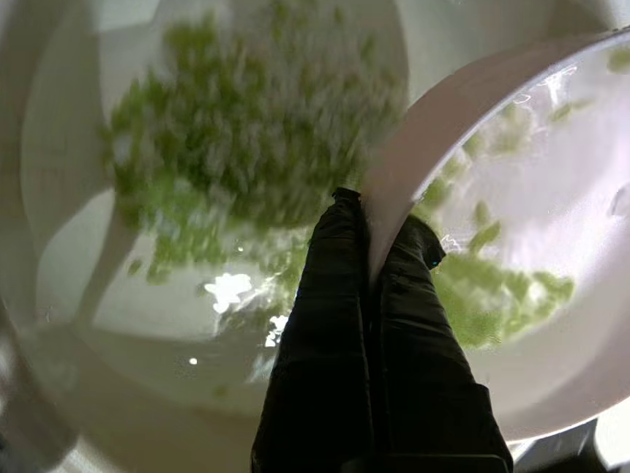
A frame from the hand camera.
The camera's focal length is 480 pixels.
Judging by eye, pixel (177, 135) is 0.205 metres from the camera.
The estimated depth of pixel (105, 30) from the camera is 0.183 metres.
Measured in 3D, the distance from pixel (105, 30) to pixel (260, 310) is 0.138 metres.
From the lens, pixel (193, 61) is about 0.201 metres away.
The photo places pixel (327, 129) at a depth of 0.232 metres.
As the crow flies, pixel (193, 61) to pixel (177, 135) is 0.031 metres.
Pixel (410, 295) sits 0.098 metres from the camera.
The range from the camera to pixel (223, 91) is 0.209 metres.
